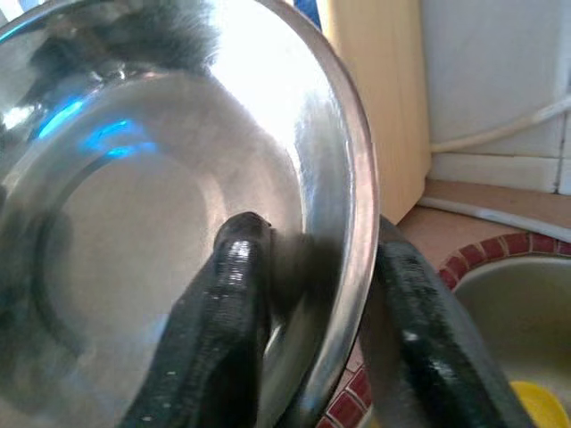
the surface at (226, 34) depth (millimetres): 121
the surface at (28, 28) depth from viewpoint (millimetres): 140
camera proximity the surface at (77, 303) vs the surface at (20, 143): surface at (77, 303)
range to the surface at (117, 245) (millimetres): 133
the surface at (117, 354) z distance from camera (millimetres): 115
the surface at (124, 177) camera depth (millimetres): 144
